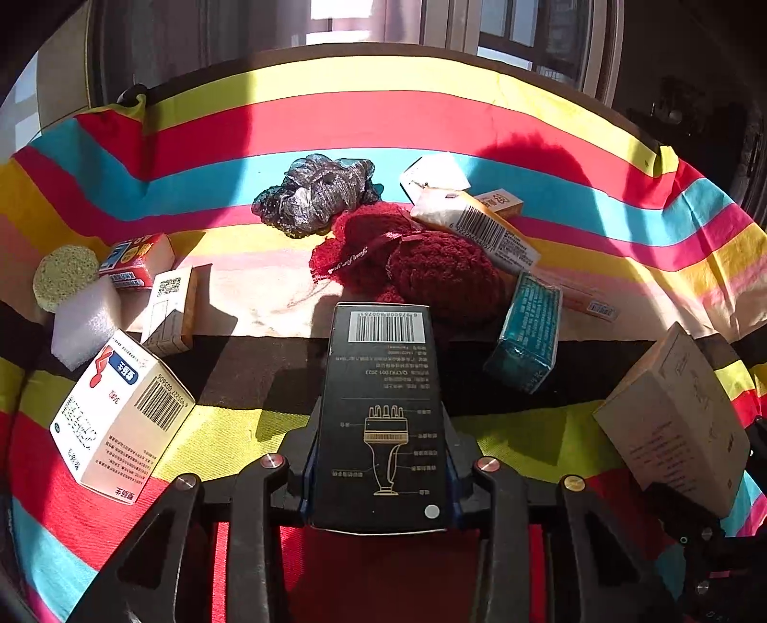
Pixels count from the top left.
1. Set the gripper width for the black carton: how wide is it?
Probably around 3.7 centimetres.
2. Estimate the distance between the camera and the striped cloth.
I'd estimate 27.9 centimetres.
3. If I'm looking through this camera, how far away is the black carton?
Approximately 7.6 centimetres.
